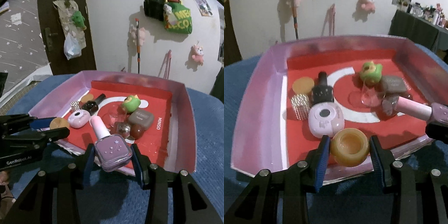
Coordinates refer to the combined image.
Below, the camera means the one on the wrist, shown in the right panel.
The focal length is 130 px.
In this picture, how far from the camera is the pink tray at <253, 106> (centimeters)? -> 13.0 cm
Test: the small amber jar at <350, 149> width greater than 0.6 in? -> Yes
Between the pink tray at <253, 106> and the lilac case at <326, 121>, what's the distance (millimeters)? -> 96 mm
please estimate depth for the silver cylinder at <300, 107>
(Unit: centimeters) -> 16.5 cm
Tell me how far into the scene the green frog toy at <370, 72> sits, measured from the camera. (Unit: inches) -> 8.6 in
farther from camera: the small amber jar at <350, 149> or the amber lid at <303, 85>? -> The amber lid
